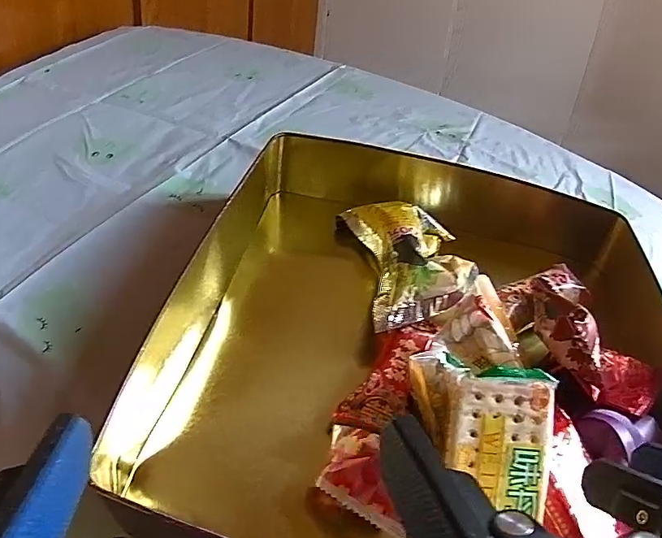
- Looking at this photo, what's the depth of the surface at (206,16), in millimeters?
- Estimated at 961mm.
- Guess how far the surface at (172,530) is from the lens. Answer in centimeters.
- Roughly 14.8cm.
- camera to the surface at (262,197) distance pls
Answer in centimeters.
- Looks like 34.0cm.
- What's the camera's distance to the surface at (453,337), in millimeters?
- It's 242mm away.
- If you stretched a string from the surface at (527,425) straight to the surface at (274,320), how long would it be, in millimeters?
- About 150mm, straight-line.
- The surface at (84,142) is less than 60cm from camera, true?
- yes
